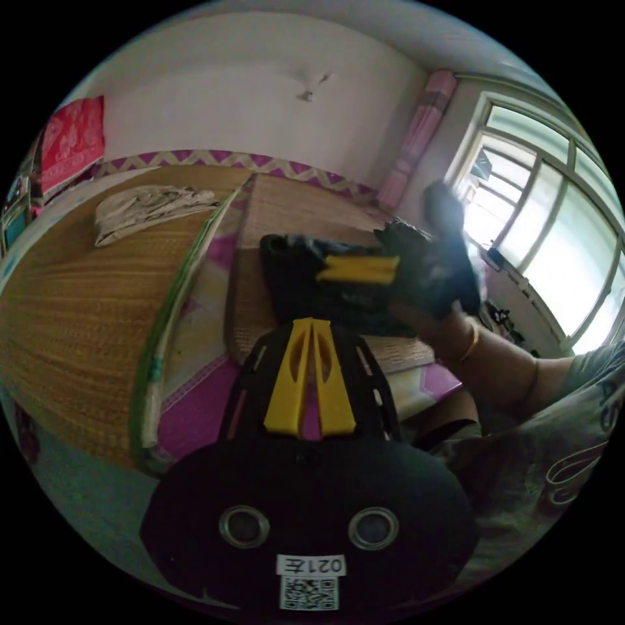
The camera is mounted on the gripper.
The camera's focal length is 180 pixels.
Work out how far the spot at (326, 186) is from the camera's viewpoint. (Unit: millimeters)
Somewhere near 2006 millimeters.
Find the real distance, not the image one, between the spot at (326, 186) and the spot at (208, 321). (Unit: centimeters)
Roughly 242.3 centimeters.
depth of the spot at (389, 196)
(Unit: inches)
The depth is 75.7 inches.
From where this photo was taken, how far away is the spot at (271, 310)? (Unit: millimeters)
The camera is 358 millimeters from the spot at (271, 310).
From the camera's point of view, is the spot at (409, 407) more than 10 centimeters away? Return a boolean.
true
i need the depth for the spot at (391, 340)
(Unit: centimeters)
Close to 41.2 centimeters.
